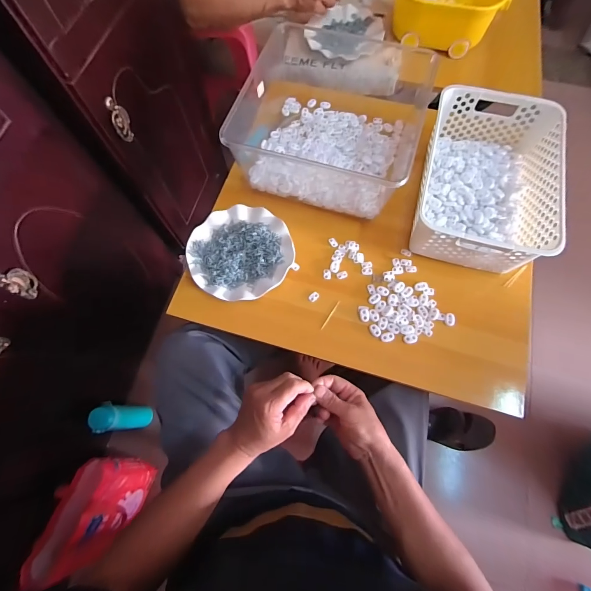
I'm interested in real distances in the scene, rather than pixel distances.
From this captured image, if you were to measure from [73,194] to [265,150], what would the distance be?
381 mm

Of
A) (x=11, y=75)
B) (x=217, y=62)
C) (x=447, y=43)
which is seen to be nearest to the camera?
(x=11, y=75)

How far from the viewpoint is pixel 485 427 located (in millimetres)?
890

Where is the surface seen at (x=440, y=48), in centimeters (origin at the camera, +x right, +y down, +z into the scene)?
(33.5, -57.1, 73.6)

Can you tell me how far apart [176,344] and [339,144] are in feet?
1.64

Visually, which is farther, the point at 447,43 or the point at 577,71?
the point at 577,71

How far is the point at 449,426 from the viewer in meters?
0.87

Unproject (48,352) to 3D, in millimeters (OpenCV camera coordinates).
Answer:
(-499, 115, 643)

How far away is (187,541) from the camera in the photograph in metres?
0.39

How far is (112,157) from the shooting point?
25.34 inches

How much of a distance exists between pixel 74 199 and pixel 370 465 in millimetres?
704

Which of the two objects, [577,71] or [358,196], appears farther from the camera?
[577,71]

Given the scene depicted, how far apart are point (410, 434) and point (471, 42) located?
2.778 ft

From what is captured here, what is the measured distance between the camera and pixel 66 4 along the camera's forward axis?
1.537 ft

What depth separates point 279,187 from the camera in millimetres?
596

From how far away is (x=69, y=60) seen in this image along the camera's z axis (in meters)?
0.50

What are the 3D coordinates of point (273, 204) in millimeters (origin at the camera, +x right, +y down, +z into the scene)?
(-42, -172, 603)

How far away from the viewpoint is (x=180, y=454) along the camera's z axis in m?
0.52

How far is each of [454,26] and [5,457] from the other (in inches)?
48.97

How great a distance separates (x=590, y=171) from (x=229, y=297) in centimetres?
175.4

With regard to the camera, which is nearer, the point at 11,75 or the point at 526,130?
the point at 11,75

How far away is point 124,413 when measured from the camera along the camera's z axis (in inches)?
31.34

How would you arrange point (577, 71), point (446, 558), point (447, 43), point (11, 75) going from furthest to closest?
point (577, 71)
point (447, 43)
point (11, 75)
point (446, 558)
